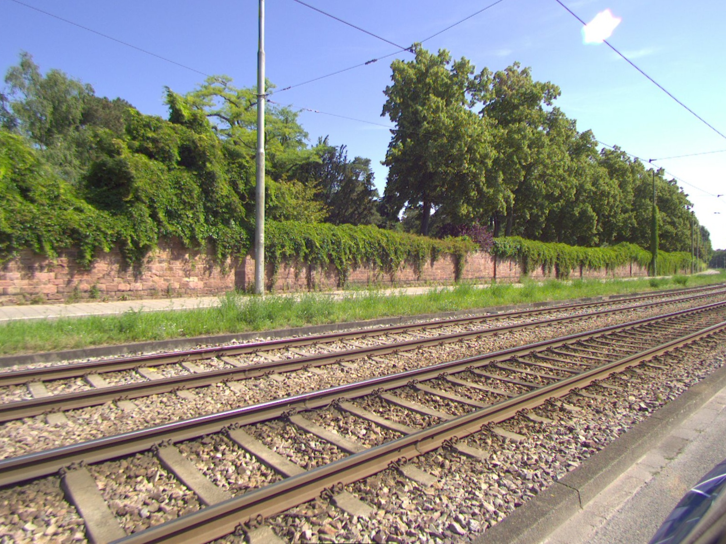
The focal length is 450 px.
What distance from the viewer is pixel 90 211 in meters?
12.1

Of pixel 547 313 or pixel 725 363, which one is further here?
pixel 547 313

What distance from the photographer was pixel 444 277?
2446 centimetres

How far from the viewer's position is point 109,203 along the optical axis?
40.3ft

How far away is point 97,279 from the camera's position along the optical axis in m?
12.4

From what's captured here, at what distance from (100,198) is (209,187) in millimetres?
3173

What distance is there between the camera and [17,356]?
6.11 metres

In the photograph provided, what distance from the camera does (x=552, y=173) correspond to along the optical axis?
3726 cm

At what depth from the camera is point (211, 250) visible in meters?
14.6

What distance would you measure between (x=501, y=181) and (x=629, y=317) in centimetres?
1691

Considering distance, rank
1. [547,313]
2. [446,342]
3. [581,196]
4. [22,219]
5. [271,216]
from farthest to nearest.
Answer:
[581,196]
[271,216]
[547,313]
[22,219]
[446,342]

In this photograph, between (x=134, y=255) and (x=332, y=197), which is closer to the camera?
(x=134, y=255)

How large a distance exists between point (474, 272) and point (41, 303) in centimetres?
2147

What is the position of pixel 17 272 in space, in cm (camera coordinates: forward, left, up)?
(1104, 877, -1)

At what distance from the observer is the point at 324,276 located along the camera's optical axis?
1842cm

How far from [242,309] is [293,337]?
1426 millimetres

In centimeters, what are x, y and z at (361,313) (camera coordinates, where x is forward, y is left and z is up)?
(1100, 4, -99)

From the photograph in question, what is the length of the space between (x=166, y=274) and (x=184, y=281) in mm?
616

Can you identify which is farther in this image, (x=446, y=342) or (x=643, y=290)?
(x=643, y=290)

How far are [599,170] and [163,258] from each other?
4296 centimetres

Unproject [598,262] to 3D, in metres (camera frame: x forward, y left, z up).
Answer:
(41.49, -21.16, 0.86)

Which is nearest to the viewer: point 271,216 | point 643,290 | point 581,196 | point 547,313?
point 547,313

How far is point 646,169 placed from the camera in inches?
2530
